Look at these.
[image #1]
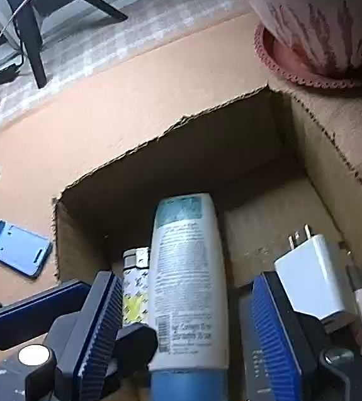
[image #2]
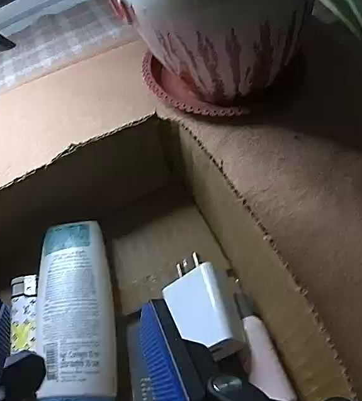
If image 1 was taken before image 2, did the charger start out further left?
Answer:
no
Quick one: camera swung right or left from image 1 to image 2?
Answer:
right
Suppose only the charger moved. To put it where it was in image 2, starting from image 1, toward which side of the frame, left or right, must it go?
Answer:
left
